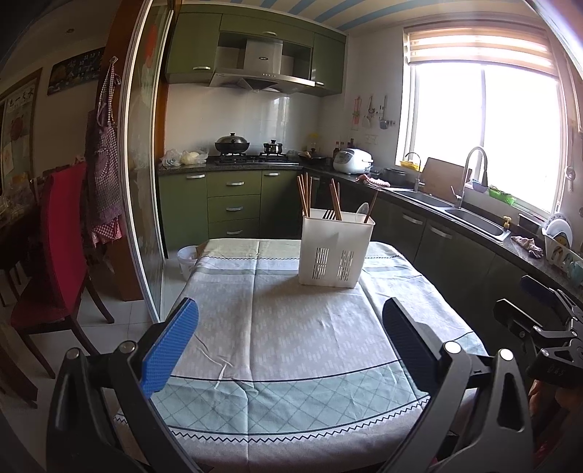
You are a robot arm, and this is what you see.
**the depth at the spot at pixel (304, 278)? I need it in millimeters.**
Somewhere near 487mm.

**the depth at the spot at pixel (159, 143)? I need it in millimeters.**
Somewhere near 1698mm.

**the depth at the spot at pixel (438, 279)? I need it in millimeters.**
Somewhere near 922mm.

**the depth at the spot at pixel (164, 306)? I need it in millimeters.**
Somewhere near 1284mm.

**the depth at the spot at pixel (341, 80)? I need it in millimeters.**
Somewhere near 1917mm.

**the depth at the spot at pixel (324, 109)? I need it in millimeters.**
Somewhere near 2306mm.

